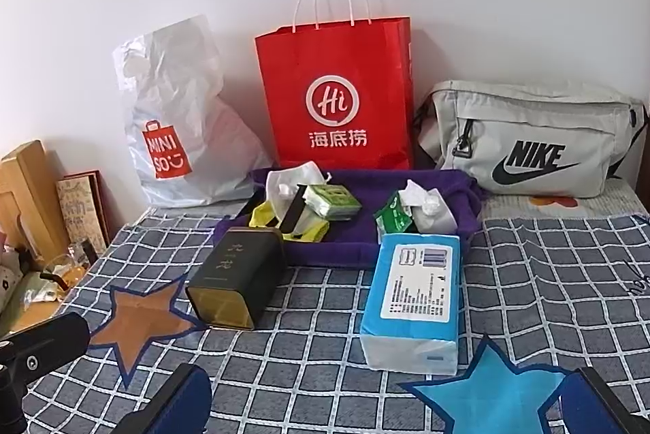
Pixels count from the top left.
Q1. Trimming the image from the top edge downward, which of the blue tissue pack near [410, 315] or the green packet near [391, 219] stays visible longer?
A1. the blue tissue pack

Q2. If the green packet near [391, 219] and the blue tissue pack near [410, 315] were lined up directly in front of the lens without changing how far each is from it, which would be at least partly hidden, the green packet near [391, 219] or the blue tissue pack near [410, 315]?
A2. the green packet

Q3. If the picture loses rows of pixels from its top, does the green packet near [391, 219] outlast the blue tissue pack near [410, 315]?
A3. no

